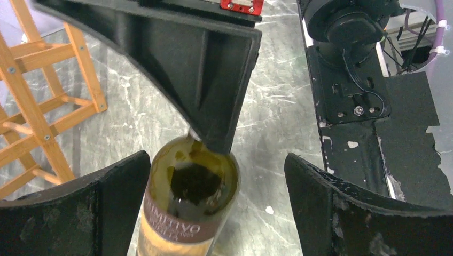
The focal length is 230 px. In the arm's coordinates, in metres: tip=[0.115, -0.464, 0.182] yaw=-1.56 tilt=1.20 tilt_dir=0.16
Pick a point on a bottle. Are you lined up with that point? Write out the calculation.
Bottle: at (194, 181)
Spot straight below the gripper: (224, 159)
Error right in the picture ~ -0.019 m
Error up in the picture ~ -0.016 m
Picture right, in the arm's axes = (cos(yaw), sin(yaw)) = (cos(-1.56), sin(-1.56)) = (0.011, -1.000)
Picture up, in the arm's axes = (-sin(yaw), cos(yaw)) = (1.000, 0.011)
Move = error right * picture right + error up * picture up = -0.019 * (0.011, -1.000) + (-0.016) * (1.000, 0.011) = (-0.016, 0.019) m
Goal = tip + move = (0.115, -0.464) + (-0.016, 0.019) = (0.099, -0.445) m
Length of the move = sqrt((-0.016)**2 + 0.019**2) = 0.025 m
Lined up (within 0.02 m)? 0.025 >= 0.02, so no
